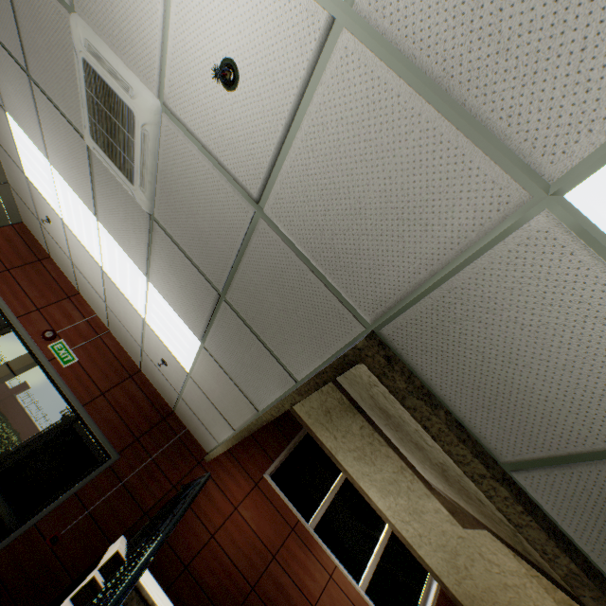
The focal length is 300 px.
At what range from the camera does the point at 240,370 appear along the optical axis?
10.1 feet

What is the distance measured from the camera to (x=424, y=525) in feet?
17.7

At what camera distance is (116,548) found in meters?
2.87

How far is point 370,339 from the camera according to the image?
172 cm

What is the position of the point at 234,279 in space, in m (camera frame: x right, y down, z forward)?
(-0.54, -0.18, 2.40)

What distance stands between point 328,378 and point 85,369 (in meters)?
5.22

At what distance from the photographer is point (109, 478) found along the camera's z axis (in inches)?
187

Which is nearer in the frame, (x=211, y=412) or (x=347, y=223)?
(x=347, y=223)

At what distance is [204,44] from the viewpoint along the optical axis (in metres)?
1.58

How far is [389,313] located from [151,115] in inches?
80.5

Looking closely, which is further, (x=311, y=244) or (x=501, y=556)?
(x=501, y=556)

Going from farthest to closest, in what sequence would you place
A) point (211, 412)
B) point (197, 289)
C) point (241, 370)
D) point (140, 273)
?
point (211, 412)
point (140, 273)
point (241, 370)
point (197, 289)

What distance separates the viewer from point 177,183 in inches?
89.8

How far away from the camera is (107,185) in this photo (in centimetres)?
303

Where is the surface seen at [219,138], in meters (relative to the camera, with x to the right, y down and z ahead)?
(-0.50, -0.98, 1.81)

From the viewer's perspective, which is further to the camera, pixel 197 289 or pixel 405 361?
pixel 197 289

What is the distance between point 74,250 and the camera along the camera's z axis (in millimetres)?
4836

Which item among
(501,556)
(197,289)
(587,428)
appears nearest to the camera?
(587,428)

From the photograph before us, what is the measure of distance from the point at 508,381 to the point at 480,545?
5124mm

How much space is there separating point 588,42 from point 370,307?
1.20 metres

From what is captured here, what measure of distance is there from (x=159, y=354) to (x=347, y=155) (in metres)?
4.20

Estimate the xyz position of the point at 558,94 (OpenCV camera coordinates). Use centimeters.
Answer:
(76, -62, 90)

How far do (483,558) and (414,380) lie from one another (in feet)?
17.3
